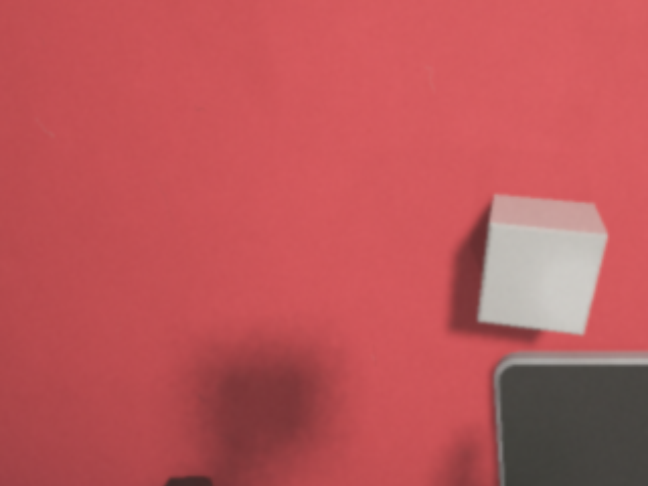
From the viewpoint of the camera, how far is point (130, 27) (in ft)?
0.69

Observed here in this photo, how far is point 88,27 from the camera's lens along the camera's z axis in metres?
0.22

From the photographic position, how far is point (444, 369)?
21.3 cm

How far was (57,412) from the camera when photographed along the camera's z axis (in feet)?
1.03

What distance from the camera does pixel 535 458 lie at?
20.3 centimetres
